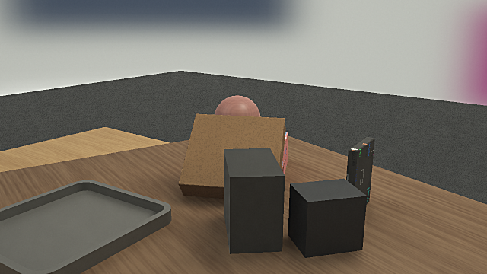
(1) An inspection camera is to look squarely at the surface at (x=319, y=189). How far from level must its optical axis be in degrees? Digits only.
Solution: 90
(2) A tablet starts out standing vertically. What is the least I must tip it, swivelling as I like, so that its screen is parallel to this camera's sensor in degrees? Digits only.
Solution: 16
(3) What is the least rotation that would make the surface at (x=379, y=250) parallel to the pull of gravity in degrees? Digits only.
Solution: 90
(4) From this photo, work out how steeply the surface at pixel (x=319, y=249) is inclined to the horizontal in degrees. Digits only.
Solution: 90
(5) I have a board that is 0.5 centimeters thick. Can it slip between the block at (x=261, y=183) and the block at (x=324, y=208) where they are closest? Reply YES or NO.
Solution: YES
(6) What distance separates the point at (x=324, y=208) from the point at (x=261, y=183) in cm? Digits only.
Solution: 5.1
